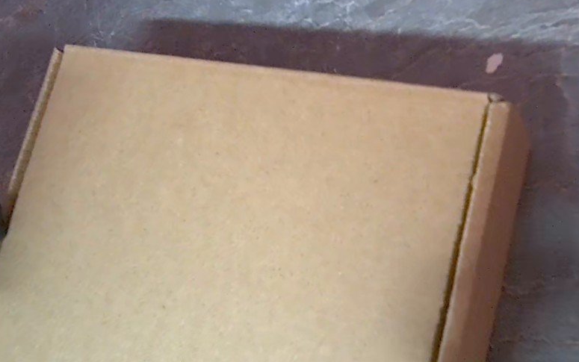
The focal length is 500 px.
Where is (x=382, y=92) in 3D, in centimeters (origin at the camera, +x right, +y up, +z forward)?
(2.9, 2.5, 15.0)

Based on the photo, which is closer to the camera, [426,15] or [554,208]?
[554,208]

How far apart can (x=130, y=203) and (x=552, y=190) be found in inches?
5.92

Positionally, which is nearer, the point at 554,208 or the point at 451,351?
the point at 451,351

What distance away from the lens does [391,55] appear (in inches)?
7.69

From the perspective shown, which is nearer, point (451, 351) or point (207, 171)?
point (451, 351)

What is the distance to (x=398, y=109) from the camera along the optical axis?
146mm

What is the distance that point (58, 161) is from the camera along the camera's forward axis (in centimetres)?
23.1

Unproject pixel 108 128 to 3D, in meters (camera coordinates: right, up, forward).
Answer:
(-0.068, 0.020, 0.218)

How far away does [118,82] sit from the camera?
22.1 cm

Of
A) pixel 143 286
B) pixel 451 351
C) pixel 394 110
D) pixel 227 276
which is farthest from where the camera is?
pixel 143 286

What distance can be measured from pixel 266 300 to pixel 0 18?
11.81 inches

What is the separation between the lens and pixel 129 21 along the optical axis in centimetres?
29.2

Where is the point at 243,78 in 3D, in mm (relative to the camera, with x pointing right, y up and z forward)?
(-15, 34, 184)

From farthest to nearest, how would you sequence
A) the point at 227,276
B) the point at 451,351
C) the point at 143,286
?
the point at 143,286
the point at 227,276
the point at 451,351

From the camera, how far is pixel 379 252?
14.0 centimetres

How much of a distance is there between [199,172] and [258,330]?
0.06m

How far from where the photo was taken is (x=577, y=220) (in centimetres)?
14.5

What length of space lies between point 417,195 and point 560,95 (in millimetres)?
65

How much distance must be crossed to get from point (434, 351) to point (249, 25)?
16.8cm

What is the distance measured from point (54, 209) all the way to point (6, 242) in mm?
31

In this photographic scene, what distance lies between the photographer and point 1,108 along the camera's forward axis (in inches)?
13.51

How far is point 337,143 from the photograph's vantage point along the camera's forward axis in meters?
0.16
